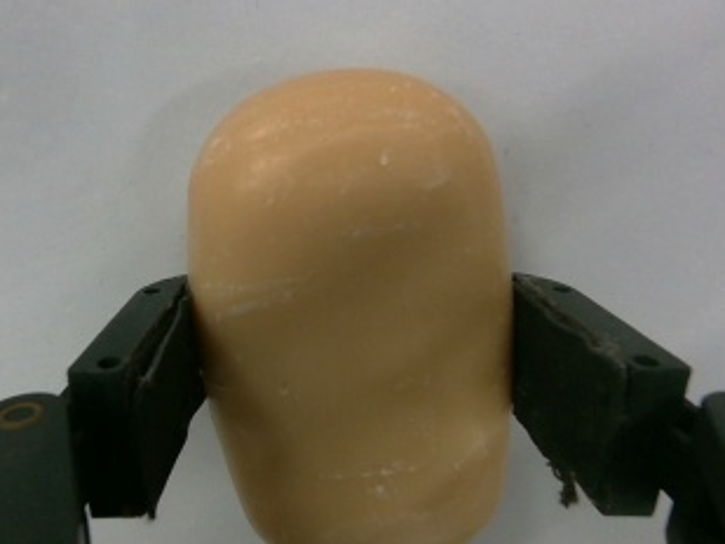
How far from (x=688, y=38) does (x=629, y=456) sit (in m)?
0.082

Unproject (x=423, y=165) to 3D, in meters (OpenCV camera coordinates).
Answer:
(0.009, -0.016, 0.077)

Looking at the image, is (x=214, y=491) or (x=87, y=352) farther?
(x=214, y=491)

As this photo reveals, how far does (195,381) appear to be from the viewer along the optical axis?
8.8 cm

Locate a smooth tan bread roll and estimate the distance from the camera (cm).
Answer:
(353, 308), 7.9 cm

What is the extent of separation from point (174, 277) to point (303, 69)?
50mm

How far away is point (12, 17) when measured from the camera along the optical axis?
91 mm

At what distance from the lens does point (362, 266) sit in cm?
7.8

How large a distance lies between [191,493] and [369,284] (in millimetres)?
76

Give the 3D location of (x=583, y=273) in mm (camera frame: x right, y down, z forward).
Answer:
(46, 0, 113)

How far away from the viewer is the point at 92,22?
93mm

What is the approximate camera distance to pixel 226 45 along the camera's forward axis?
9.6 cm

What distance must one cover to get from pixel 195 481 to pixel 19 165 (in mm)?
80

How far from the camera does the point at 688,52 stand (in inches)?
4.15

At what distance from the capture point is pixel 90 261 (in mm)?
102

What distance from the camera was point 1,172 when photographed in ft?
0.318

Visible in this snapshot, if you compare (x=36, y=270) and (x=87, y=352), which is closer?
(x=87, y=352)

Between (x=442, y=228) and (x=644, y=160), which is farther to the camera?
(x=644, y=160)
